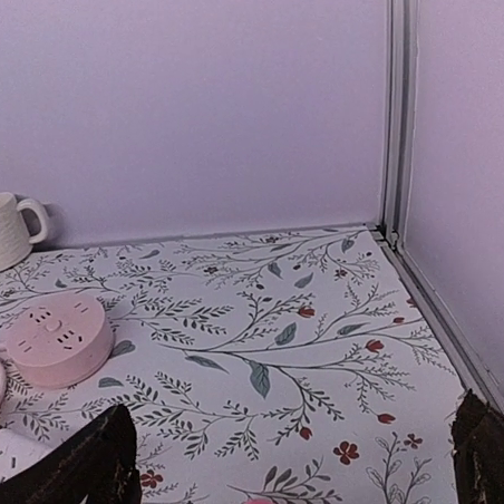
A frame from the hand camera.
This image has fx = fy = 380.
Tell me the end-effector-frame translation to the plug at pixel (12,453).
A) 15.4 cm left, then 8.3 cm down, then 1.9 cm forward
B) 15.4 cm right, then 8.3 cm up, then 1.9 cm forward
C) 15.4 cm right, then 8.3 cm down, then 1.9 cm forward
D) 15.4 cm left, then 8.3 cm up, then 1.9 cm forward
A
Straight-line distance, gripper fingertips to the socket at pixel (59,341)?
A) 14.8 cm
B) 26.2 cm
B
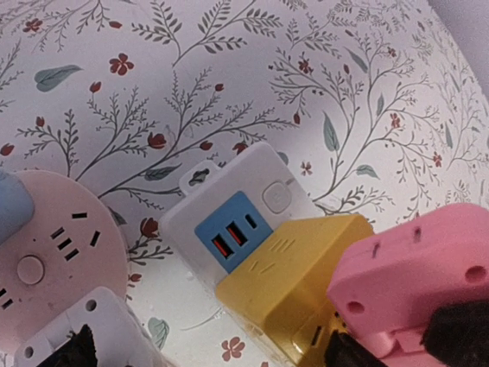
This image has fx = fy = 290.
Tell me the end-effector-frame translation to the round pink socket at pixel (67,252).
A) 6.9 cm left, then 1.0 cm up, then 4.5 cm forward
B) 6.9 cm right, then 1.0 cm up, then 4.5 cm forward
A
